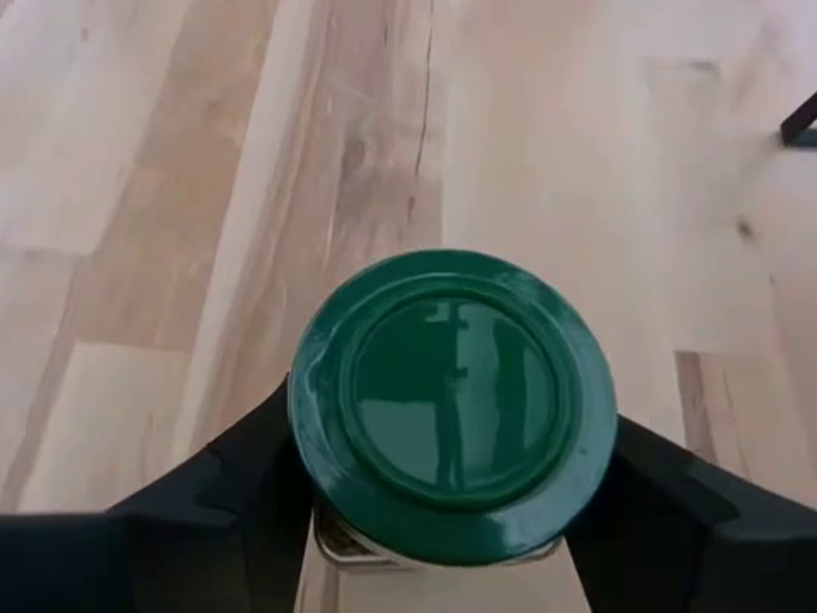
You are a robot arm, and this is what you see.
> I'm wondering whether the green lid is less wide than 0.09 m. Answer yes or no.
Yes.
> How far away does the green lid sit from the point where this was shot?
0.072 m.
